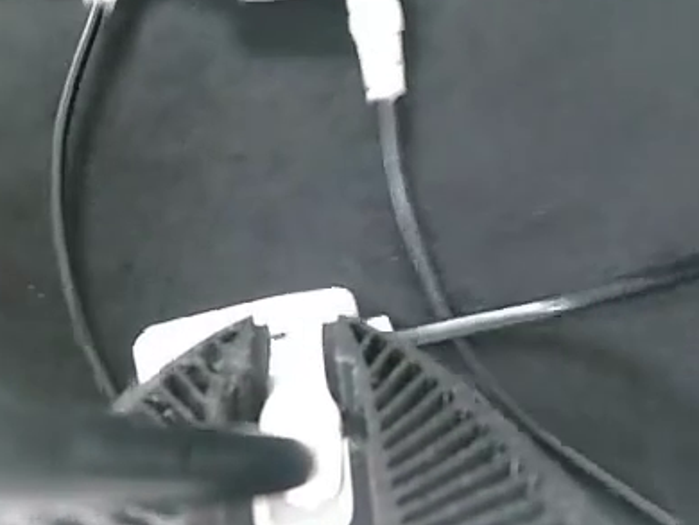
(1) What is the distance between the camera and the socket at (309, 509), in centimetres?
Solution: 11.9 centimetres.
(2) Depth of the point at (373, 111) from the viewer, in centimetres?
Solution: 21.4 centimetres from the camera.
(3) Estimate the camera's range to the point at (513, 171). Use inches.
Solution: Somewhere near 8.3 inches.
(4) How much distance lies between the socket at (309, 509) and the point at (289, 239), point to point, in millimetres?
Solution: Close to 97 millimetres.
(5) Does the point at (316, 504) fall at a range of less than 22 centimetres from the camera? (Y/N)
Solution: Y.
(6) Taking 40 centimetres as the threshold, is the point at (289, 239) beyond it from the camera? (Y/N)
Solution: N.
